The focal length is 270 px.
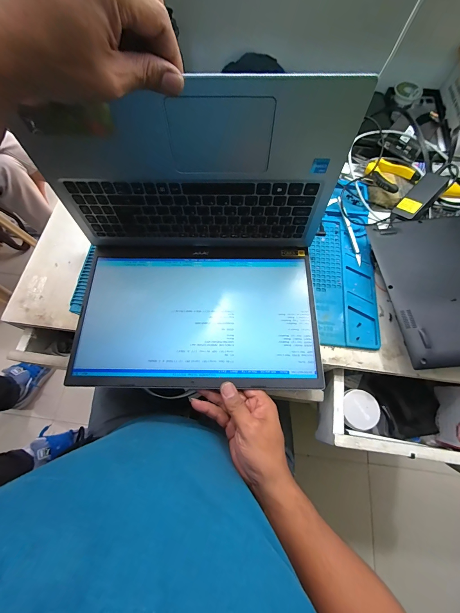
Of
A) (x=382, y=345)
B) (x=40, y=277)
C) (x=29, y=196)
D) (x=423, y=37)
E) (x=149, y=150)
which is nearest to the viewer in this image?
(x=149, y=150)

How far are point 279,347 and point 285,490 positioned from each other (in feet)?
0.565

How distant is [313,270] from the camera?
0.439 m

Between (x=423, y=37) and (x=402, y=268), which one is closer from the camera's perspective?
(x=402, y=268)

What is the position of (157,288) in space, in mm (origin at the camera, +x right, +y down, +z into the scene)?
(-115, -29, 420)

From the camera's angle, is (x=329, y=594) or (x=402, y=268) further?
(x=402, y=268)

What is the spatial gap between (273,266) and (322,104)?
0.221 m

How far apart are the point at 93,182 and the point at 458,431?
0.606m

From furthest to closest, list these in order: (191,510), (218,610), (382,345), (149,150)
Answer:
(382,345) → (149,150) → (191,510) → (218,610)

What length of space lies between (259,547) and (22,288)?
0.487m

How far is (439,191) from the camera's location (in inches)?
17.38

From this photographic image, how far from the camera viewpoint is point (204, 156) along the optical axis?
311 mm

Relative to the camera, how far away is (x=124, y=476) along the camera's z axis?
0.954 feet

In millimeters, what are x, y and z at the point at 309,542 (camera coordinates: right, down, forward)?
(85, 253, 285)

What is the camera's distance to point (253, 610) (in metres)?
0.192

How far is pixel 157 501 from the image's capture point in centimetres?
27.1

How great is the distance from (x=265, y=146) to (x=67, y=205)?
0.906ft

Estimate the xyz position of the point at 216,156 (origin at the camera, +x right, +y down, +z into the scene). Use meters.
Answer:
(-0.016, -0.177, 0.312)

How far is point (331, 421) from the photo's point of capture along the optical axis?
38.3 centimetres

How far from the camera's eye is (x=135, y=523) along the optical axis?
0.245 metres

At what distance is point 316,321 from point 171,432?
0.865 ft

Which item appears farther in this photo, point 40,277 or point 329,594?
point 40,277

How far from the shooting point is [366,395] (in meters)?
0.404
